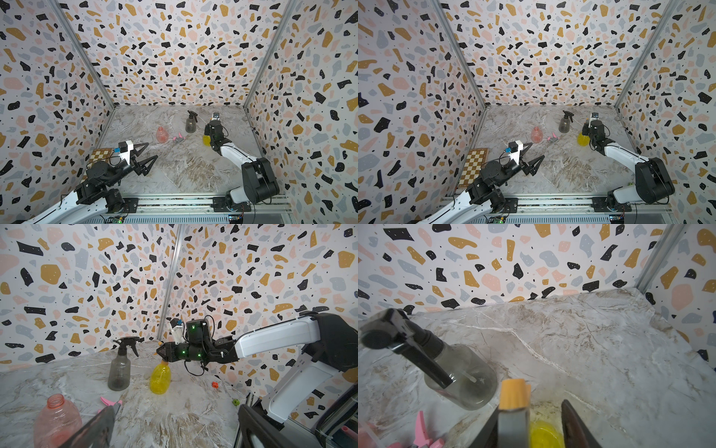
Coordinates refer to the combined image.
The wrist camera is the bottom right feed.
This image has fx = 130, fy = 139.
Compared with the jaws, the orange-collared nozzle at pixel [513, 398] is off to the left.
